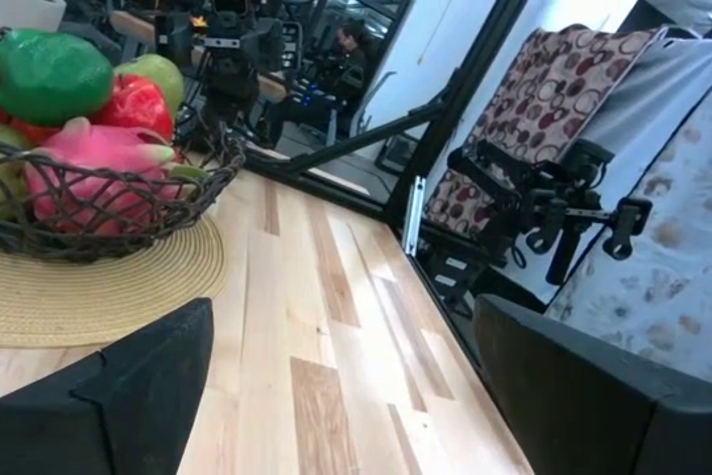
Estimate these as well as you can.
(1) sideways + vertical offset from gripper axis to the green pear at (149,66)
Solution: 17.1 cm left, 7.6 cm up
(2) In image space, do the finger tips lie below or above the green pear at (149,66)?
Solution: below
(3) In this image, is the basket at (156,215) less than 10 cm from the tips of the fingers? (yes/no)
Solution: no
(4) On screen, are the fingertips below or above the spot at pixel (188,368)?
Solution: above
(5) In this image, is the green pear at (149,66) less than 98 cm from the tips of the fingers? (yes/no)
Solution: yes
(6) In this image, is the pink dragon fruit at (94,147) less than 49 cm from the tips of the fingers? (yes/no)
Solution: yes
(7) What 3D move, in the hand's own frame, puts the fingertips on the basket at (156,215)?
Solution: 12.3 cm left, 3.6 cm down, 21.1 cm forward
